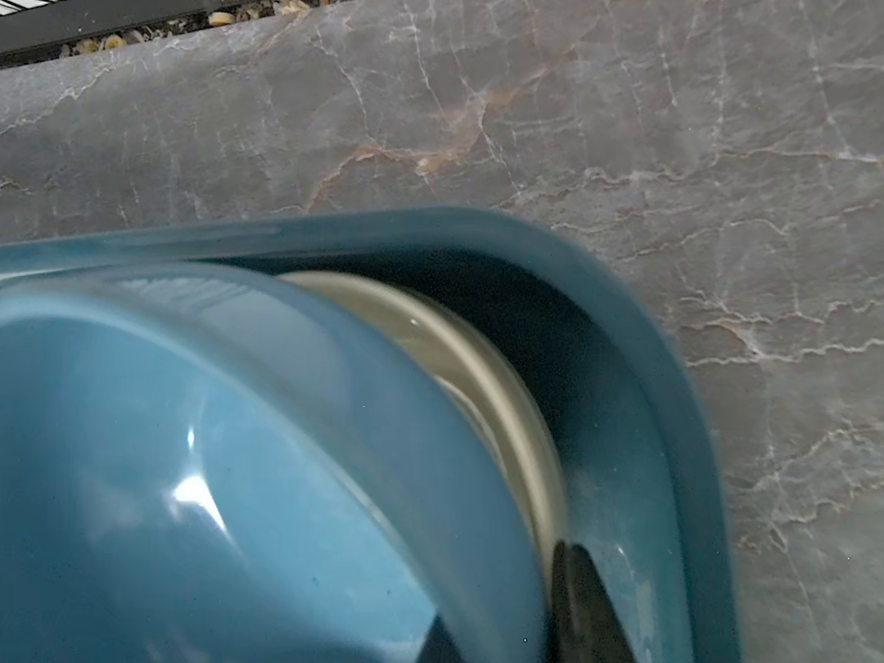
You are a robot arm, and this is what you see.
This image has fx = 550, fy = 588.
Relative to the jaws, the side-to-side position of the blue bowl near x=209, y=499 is 6cm left.
